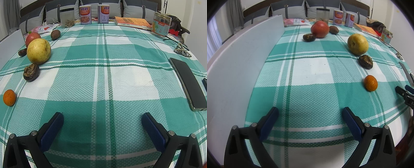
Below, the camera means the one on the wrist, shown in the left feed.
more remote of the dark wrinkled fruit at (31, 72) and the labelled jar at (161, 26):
The labelled jar.
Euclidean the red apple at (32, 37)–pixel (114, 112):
336 millimeters.
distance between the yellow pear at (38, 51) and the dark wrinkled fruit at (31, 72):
49 millimeters.
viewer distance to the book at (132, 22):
406 millimeters.
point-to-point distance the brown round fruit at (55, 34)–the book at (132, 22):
390 millimeters.
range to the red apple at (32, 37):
216 millimeters.
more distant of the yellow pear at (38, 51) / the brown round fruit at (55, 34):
The brown round fruit.
